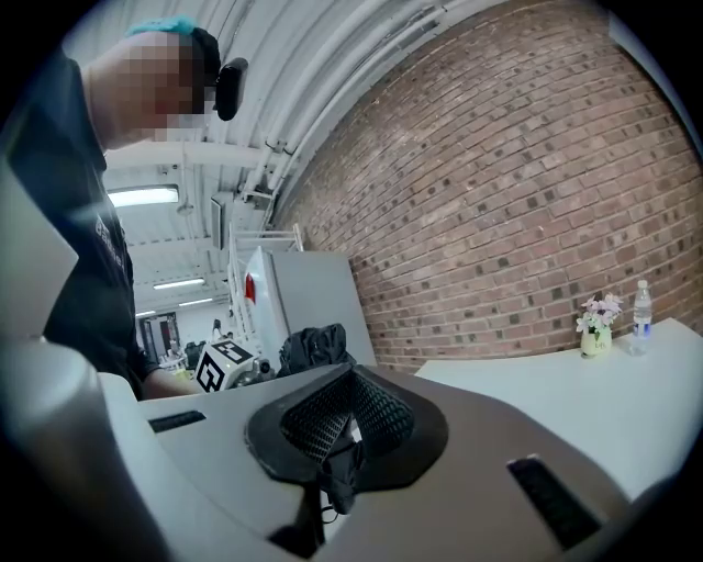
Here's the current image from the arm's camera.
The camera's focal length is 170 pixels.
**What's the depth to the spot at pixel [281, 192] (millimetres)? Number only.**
1721

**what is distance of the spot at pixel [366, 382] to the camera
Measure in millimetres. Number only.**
89

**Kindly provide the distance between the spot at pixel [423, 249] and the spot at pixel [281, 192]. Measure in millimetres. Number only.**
1763

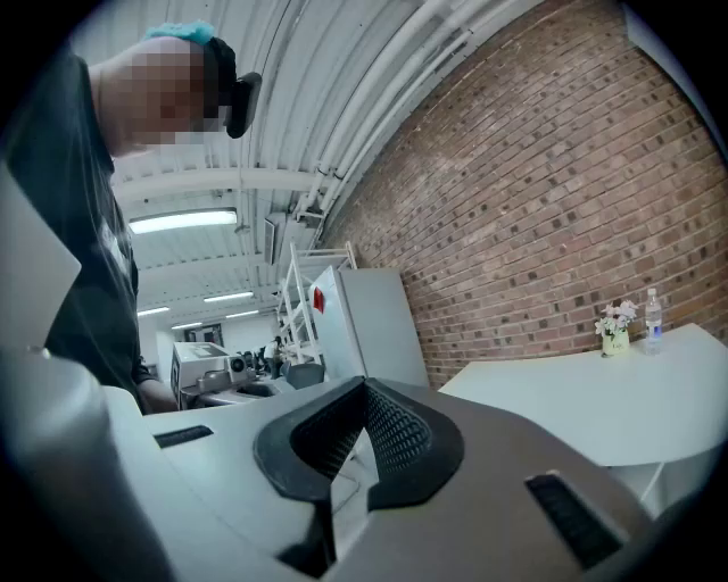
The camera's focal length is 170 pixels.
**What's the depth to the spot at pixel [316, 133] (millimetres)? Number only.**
1229

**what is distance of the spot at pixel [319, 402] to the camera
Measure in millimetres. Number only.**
79

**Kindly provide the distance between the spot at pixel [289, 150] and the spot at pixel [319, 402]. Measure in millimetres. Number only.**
2018

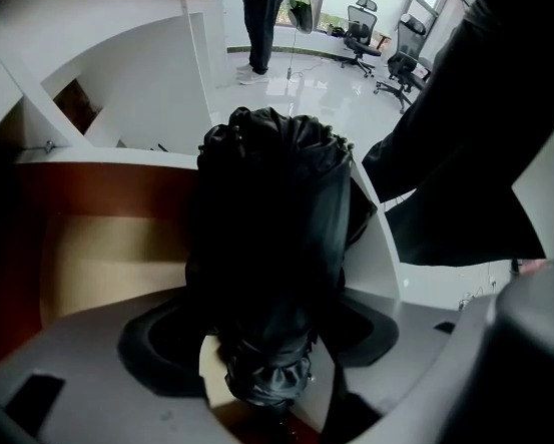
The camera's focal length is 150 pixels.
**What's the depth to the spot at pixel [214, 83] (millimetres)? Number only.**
958

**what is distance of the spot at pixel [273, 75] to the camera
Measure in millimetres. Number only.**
1179

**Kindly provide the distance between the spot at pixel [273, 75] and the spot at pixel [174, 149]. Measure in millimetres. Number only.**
1421

